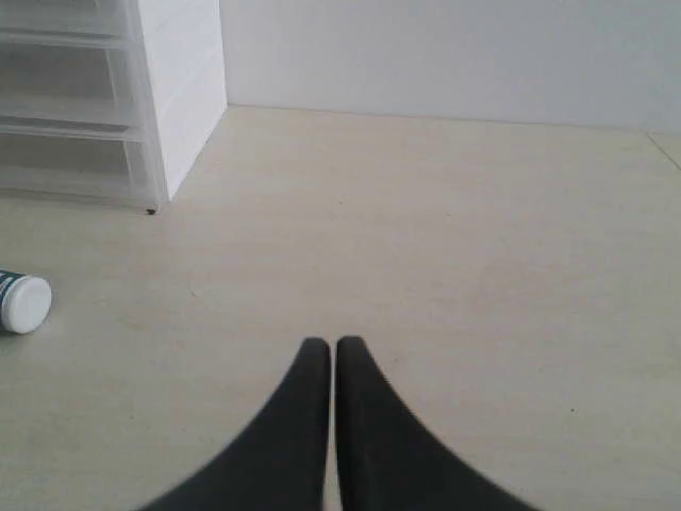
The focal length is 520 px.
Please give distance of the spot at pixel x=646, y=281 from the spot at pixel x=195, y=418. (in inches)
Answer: Approx. 13.1 in
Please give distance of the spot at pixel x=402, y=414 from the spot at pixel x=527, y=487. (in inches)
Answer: Approx. 8.3 in
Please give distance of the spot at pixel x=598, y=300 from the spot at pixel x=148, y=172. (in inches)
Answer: Approx. 14.4 in
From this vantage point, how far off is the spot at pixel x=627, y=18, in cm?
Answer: Approx. 56.3 cm
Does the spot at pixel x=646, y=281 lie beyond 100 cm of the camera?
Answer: No
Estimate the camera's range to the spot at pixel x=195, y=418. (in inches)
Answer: Approx. 10.9 in
